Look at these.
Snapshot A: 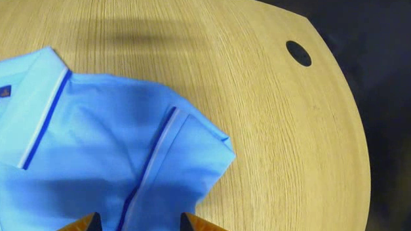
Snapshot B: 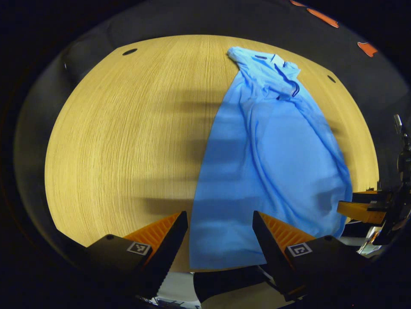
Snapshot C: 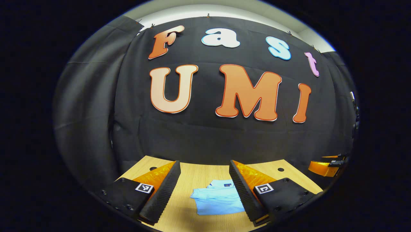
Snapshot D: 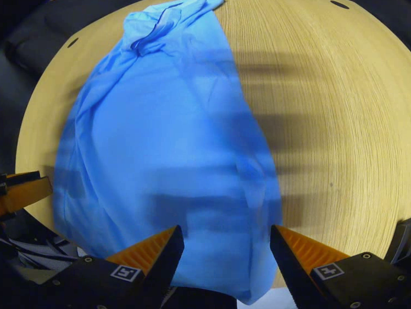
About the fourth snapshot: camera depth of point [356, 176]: 0.12 metres.
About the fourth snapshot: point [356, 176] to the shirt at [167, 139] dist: 0.20 metres.
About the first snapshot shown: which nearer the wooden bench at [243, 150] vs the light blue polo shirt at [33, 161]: The light blue polo shirt.
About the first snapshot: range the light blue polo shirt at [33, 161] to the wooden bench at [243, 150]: 0.19 metres.
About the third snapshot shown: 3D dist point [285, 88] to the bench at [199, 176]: 0.79 metres.
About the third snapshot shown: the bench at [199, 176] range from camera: 0.50 metres.
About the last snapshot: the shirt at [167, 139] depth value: 0.17 metres.
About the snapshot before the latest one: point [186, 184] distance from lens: 0.42 metres.
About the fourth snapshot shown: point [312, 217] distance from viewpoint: 0.13 metres.
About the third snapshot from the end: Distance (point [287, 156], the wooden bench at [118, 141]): 0.27 metres.
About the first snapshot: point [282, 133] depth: 0.23 metres.
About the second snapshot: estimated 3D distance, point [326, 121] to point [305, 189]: 0.19 metres.
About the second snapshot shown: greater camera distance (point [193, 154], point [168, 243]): Point [193, 154].
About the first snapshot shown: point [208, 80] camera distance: 0.21 metres.
